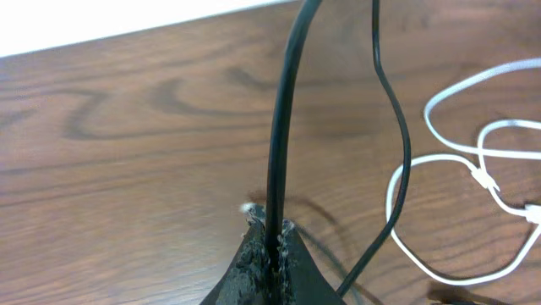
<question>what depth is pixel (229,122) at
Reply in plain English.</question>
<answer>Along the camera's viewing axis, pixel (229,122) is 11 inches out.</answer>
<question>Work out how far pixel (429,176) is from pixel (229,122). Reply in plain English.</question>
<answer>The straight-line distance between pixel (429,176) and pixel (229,122) is 8 inches.</answer>
<question>Find the distance between pixel (524,67) and pixel (79,145). Reply in plain English.</question>
<answer>As the crow flies, pixel (524,67) to pixel (79,145) is 18 inches.</answer>
<question>How far does the camera sit from pixel (162,269)? Reply in plain English.</question>
<answer>Pixel (162,269) has a depth from the camera of 10 inches.</answer>
<question>Q: distance between pixel (507,58) and pixel (295,189)? Reply in plain English.</question>
<answer>Measured point to point, pixel (507,58) and pixel (295,189) are 10 inches apart.</answer>
